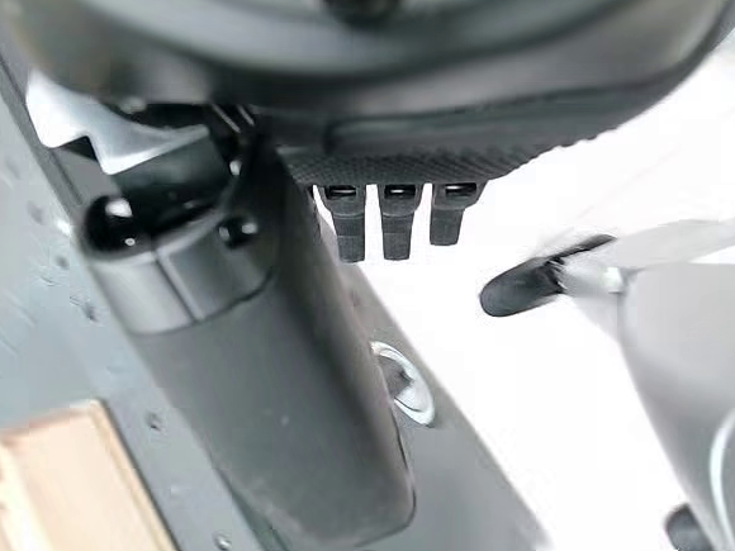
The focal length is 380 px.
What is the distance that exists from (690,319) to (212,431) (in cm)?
21.1

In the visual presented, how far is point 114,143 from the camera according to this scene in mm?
53

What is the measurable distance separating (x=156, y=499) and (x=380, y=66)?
327 millimetres

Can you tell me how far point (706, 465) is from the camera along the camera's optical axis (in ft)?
0.410

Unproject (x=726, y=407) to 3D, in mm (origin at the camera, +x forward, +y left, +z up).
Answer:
(128, -119, -44)

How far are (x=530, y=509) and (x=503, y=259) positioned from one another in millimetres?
378

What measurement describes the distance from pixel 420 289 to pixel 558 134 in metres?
0.551

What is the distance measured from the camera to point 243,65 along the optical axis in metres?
0.046

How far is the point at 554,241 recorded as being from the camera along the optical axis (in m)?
0.548

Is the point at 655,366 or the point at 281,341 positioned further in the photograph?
the point at 655,366

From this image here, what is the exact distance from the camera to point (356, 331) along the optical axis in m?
0.086

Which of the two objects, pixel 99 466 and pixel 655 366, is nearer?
pixel 655 366

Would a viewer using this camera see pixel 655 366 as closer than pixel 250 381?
No

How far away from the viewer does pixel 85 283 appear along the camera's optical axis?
0.275m

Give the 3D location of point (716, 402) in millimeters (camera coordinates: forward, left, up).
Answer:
(132, -119, -44)

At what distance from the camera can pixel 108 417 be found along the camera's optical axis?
0.278m

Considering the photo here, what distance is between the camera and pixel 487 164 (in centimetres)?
7.9

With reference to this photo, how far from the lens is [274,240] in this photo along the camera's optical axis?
2.39 inches

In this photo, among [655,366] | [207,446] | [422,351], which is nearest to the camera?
[207,446]

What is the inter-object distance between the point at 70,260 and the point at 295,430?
0.299 m

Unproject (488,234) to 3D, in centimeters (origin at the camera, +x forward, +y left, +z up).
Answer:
(57.7, -17.8, 6.0)

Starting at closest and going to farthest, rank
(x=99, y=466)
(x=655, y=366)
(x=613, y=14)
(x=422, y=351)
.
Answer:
1. (x=613, y=14)
2. (x=655, y=366)
3. (x=99, y=466)
4. (x=422, y=351)

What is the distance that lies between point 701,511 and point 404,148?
159 mm
